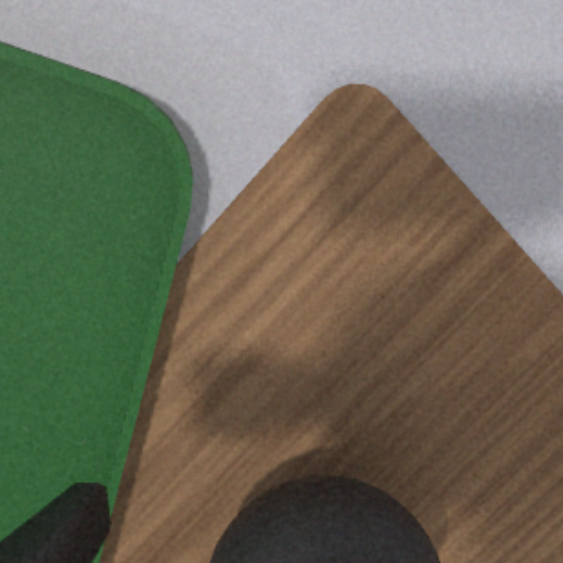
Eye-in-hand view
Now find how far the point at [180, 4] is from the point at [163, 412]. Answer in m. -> Roughly 0.104 m.
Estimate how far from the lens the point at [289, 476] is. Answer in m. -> It's about 0.192 m away.
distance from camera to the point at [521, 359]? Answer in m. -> About 0.190 m from the camera.
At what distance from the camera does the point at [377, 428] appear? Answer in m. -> Roughly 0.191 m.
